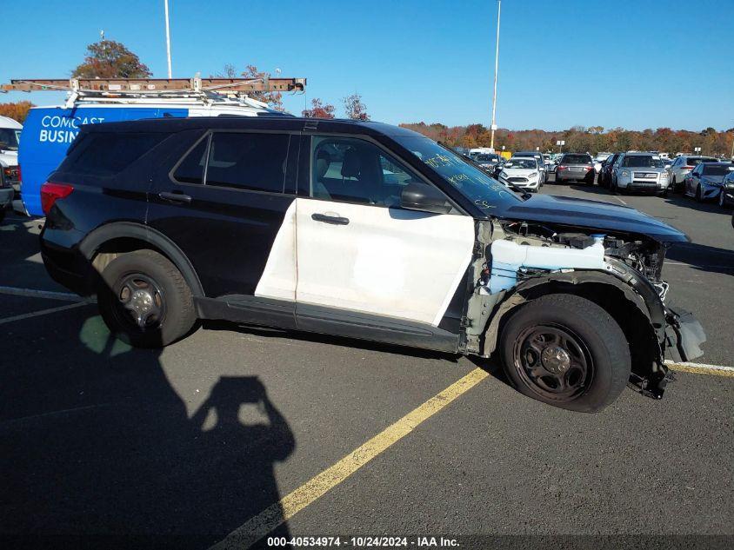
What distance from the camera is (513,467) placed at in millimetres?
3130

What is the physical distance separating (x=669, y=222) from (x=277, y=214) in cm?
1341

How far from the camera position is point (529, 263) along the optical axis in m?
3.67

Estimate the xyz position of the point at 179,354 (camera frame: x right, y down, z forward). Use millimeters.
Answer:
(-1543, 659, 4626)

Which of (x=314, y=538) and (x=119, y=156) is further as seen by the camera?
(x=119, y=156)

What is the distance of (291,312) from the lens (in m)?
4.15

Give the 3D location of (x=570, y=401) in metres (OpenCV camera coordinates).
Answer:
(1.36, 0.84, 3.73)

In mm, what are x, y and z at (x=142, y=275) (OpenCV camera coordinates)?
(-1818, 7, 4545)

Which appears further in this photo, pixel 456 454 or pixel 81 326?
pixel 81 326

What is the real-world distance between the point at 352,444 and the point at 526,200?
2448 millimetres

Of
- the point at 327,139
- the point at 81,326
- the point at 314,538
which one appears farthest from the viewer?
the point at 81,326

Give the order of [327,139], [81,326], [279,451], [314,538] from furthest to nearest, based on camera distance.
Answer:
[81,326], [327,139], [279,451], [314,538]

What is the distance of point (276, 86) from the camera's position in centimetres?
970

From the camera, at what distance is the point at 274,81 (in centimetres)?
978

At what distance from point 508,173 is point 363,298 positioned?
63.8 ft

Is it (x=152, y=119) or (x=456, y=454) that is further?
(x=152, y=119)

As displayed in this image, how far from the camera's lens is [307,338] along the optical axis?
502cm

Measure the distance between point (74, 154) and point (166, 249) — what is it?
1430mm

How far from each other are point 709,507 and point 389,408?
186 cm

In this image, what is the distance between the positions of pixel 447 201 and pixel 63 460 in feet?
9.06

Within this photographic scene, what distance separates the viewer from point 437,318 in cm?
384

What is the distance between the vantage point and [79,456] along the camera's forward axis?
10.4 feet

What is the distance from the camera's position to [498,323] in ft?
12.7
